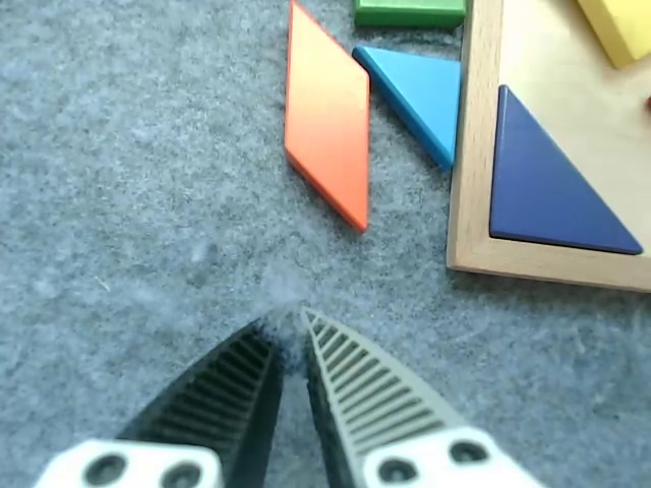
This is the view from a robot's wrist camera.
Of the surface at x=214, y=388 and the surface at x=442, y=133, the camera is closer to the surface at x=214, y=388.
Of the two, the surface at x=638, y=386 and the surface at x=338, y=391, the one nearest the camera is the surface at x=338, y=391.
The surface at x=338, y=391 lies at a distance from the surface at x=442, y=133 of about 8 centimeters.
